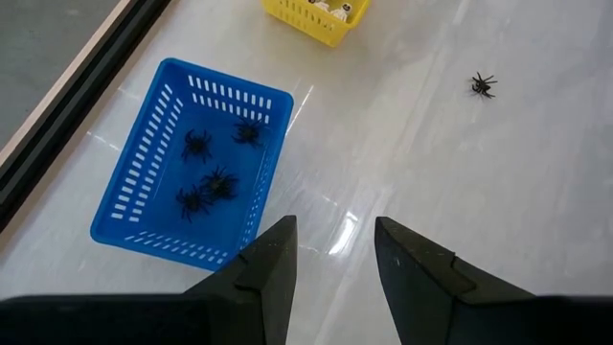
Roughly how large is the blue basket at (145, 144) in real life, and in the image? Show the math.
Actual size ≈ 15.3 cm
Opposite edges: (165, 258), (221, 72)
Size in pixels = √((221 − 165)² + (258 − 72)²) = 194 px
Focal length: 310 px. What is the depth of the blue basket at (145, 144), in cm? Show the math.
Distance from the camera = focal length × actual size / size in pixels = 310 × 15.3 / 194 = 24.4 cm
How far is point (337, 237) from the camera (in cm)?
30.2
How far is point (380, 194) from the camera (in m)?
0.317
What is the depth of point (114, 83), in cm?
30.0
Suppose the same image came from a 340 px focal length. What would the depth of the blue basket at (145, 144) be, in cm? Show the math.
Distance from the camera = focal length × actual size / size in pixels = 340 × 15.3 / 194 = 26.8 cm
